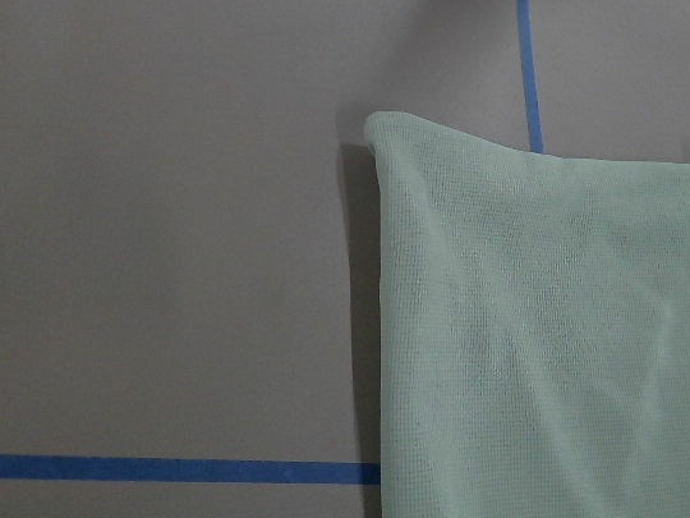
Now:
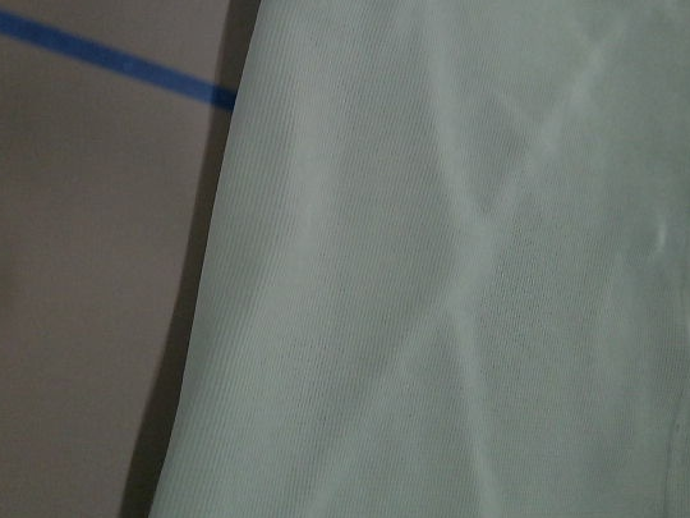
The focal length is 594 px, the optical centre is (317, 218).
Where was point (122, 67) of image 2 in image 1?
[286, 477]
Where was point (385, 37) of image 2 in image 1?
[485, 366]
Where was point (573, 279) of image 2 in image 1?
out of view
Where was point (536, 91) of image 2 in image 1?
[626, 363]
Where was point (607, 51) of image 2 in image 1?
[677, 299]
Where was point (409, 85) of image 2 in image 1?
[516, 401]
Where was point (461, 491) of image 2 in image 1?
out of view
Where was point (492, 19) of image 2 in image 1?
[569, 312]
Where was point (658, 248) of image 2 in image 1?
out of view
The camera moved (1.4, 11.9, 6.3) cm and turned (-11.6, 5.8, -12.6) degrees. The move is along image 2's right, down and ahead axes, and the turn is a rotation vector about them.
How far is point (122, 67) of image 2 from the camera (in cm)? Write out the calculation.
Match in image 1: (286, 477)
Lens distortion: small
With the camera's turn undone = (286, 477) rotated by (11.6, -5.8, 12.6) degrees = (189, 329)
Disparity in y = 329 - 67 = 262 px
Pixels from centre = 329 - 218 = 111 px
Depth = (focal length · move down - pixels from centre · move ahead) / disparity = (594 · 11.9 - 111 · 6.3) / 262 = (7068.6 - 699.3) / 262 = 6369.3 / 262 = 24.3 cm
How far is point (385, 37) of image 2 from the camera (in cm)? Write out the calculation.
Match in image 1: (485, 366)
Lens distortion: small
With the camera's turn undone = (485, 366) rotated by (11.6, -5.8, 12.6) degrees = (396, 267)
Disparity in y = 267 - 37 = 230 px
Pixels from centre = 267 - 218 = 49 px
Depth = (focal length · move down - pixels from centre · move ahead) / disparity = (594 · 11.9 - 49 · 6.3) / 230 = (7068.6 - 308.7) / 230 = 6759.9 / 230 = 29.4 cm
